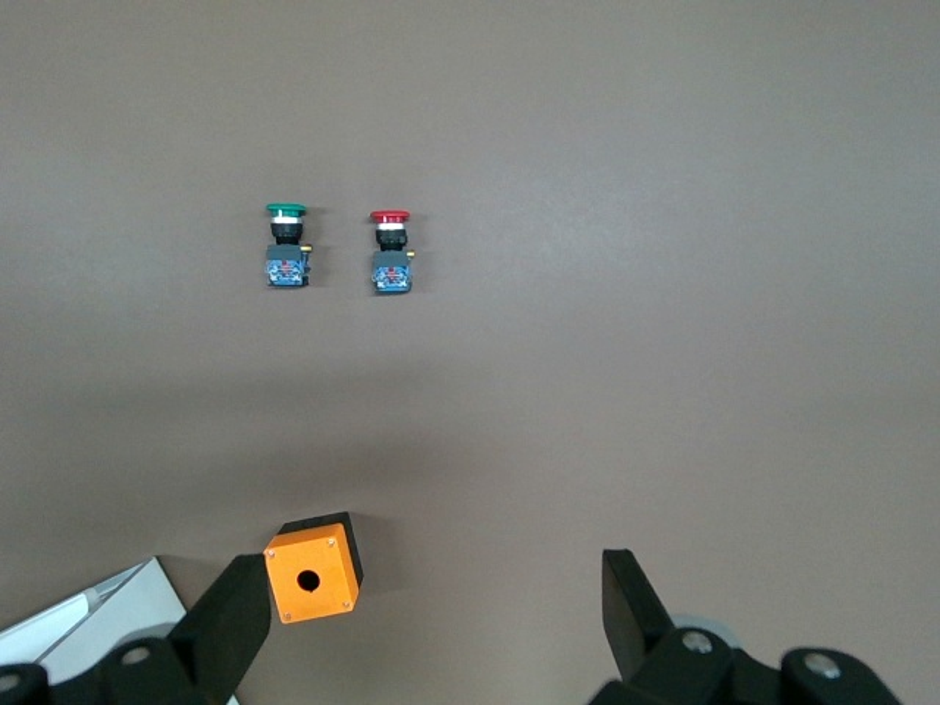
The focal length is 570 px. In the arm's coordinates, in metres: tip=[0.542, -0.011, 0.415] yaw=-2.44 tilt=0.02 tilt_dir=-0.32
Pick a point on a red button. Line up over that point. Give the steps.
Red button: at (392, 254)
Where the gripper would land: (462, 371)
Error right in the image ~ -0.065 m
Error up in the image ~ 0.117 m
Image right, in the arm's axes = (cos(yaw), sin(yaw)) = (cos(-2.44), sin(-2.44)) = (-0.764, -0.645)
Image up, in the arm's axes = (-sin(yaw), cos(yaw)) = (0.645, -0.764)
Move = error right * image right + error up * image up = -0.065 * (-0.764, -0.645) + 0.117 * (0.645, -0.764) = (0.125, -0.047) m
New position = tip + move = (0.542, -0.011) + (0.125, -0.047) = (0.667, -0.058) m
Distance to move = sqrt(0.125**2 + (-0.047)**2) = 0.134 m
Lined up to begin with (within 0.02 m)? 0.134 >= 0.02, so no
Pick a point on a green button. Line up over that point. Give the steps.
Green button: at (287, 248)
Where the gripper would land: (462, 371)
Error right in the image ~ -0.165 m
Error up in the image ~ 0.124 m
Image right, in the arm's axes = (cos(yaw), sin(yaw)) = (cos(-2.44), sin(-2.44)) = (-0.764, -0.645)
Image up, in the arm's axes = (-sin(yaw), cos(yaw)) = (0.645, -0.764)
Move = error right * image right + error up * image up = -0.165 * (-0.764, -0.645) + 0.124 * (0.645, -0.764) = (0.206, 0.012) m
New position = tip + move = (0.542, -0.011) + (0.206, 0.012) = (0.748, 0.001) m
Distance to move = sqrt(0.206**2 + 0.012**2) = 0.206 m
Lined up to begin with (within 0.02 m)? 0.206 >= 0.02, so no
